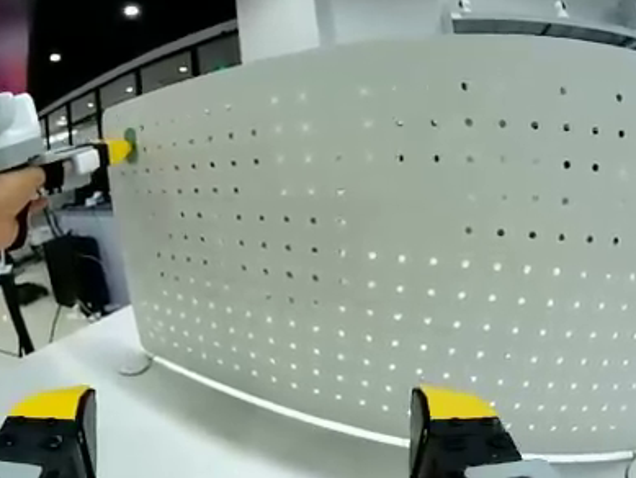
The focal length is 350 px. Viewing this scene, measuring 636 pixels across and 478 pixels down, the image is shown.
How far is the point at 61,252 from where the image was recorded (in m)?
2.06

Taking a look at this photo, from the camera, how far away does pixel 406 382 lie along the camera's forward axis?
29.4cm

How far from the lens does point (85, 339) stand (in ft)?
1.62

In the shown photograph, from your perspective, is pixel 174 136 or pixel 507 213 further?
pixel 174 136

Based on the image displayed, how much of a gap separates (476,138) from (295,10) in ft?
8.74

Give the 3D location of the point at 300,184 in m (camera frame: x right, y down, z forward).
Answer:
(-0.015, -0.046, 0.286)

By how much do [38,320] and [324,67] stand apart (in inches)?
111.52

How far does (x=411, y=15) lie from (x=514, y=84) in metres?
2.68

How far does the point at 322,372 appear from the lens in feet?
1.08

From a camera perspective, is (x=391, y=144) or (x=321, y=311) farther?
(x=321, y=311)

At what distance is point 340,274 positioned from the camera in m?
0.29

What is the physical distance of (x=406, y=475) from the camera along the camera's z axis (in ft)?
0.89

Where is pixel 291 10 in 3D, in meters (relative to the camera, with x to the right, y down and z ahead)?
(-0.126, -1.776, 2.277)

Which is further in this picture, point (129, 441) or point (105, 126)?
point (105, 126)

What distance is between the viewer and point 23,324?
24.79 inches

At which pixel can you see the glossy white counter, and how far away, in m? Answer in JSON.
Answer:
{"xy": [198, 473], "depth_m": 0.270}

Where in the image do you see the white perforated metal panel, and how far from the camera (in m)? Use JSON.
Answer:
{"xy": [427, 220], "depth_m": 0.252}

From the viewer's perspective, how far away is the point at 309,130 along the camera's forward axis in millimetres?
269

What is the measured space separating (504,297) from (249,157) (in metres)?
0.25
